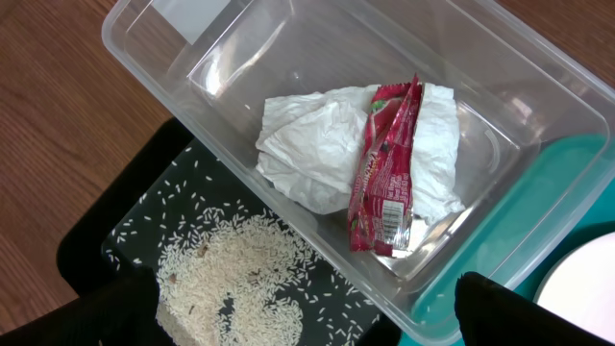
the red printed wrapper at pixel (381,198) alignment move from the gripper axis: right 5.6 centimeters, down 5.0 centimeters
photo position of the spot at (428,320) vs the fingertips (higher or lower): lower
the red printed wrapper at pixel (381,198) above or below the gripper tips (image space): above
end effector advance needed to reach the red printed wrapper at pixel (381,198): 13.6 centimeters
